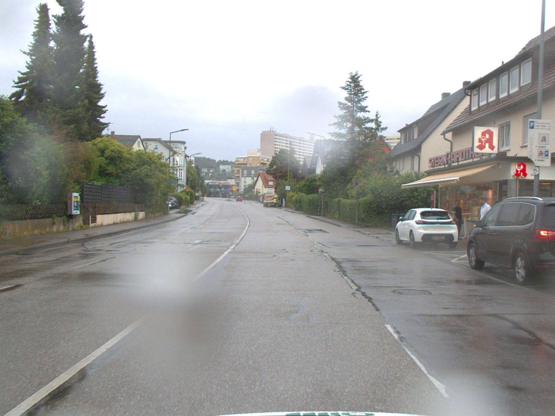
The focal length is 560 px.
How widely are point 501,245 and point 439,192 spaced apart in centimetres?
1918

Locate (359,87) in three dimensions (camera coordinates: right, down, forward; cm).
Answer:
(848, -1191, 5783)

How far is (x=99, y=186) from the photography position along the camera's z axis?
36.1 m

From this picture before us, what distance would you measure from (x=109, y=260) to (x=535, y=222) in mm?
10747

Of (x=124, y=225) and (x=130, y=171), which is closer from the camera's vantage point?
(x=124, y=225)

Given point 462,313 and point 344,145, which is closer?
point 462,313

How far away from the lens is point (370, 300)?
9245 mm

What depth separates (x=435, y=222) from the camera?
20.4 m

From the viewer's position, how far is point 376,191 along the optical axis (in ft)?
124

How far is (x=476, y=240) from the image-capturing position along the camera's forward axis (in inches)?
551

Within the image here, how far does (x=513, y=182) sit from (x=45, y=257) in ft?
56.9

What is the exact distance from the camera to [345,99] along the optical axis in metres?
57.4

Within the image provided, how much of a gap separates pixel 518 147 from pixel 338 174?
98.6ft

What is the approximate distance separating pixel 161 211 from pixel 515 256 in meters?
47.4

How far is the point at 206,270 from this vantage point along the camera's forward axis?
13.5 m

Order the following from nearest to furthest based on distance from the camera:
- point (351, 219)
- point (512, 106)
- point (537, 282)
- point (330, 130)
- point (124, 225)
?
point (537, 282) → point (512, 106) → point (124, 225) → point (351, 219) → point (330, 130)

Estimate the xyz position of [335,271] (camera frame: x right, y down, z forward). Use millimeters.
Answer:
(1358, 1427, 13097)

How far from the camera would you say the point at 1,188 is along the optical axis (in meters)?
21.8

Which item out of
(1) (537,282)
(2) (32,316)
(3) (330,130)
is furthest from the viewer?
(3) (330,130)

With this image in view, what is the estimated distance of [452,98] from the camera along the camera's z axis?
4594 centimetres

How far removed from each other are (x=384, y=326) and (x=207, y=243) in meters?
15.6

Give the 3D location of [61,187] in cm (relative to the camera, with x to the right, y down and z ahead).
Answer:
(-1068, -99, 2824)

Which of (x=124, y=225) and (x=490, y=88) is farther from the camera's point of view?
(x=124, y=225)
